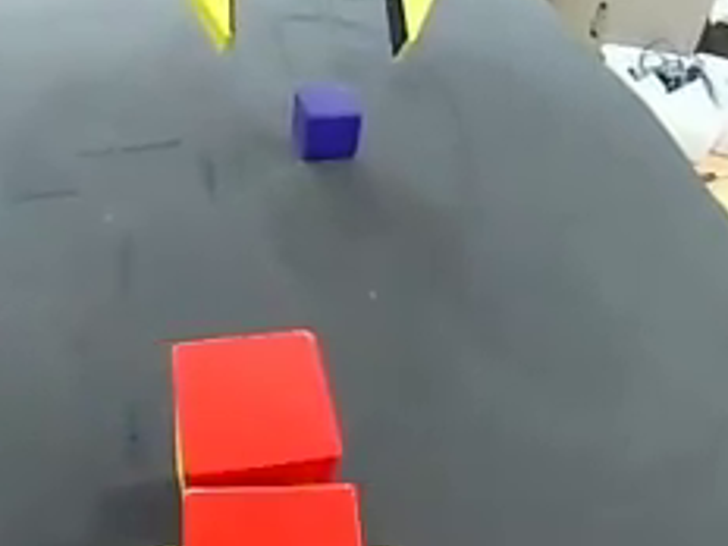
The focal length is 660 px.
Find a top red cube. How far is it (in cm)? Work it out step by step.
Position in the image: (252, 396)
Edges: (178, 413), (331, 406)
Apparent size = √((331 − 178)² + (413 − 406)²) = 153 px
Physical size ≈ 2.9 cm
Distance from the camera = focal length × physical size / apparent size = 660 × 2.9 / 153 = 12.5 cm
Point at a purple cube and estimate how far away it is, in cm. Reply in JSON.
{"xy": [321, 108], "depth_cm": 34.5}
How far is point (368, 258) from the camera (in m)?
0.320
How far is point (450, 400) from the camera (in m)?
0.271
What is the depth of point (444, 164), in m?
0.371
